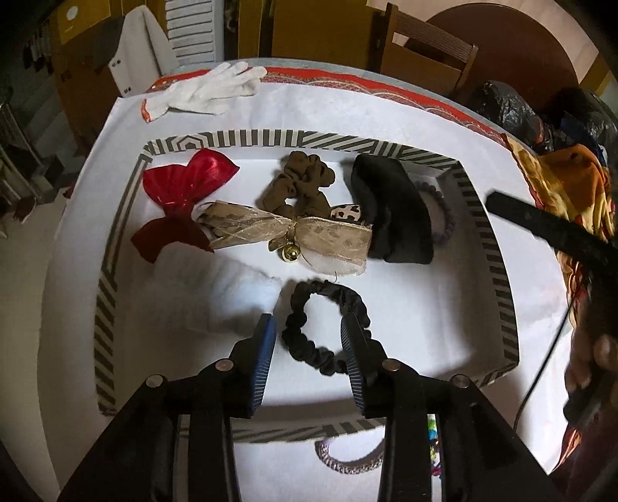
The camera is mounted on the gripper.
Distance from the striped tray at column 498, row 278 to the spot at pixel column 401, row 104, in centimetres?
31.1 cm.
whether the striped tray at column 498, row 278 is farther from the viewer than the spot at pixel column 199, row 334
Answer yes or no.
Yes.
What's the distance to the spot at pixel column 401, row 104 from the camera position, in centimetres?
31.4 cm.
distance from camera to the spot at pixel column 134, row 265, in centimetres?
15.3 cm.
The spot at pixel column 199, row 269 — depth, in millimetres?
128 mm.
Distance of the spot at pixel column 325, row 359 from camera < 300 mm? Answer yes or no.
Yes.
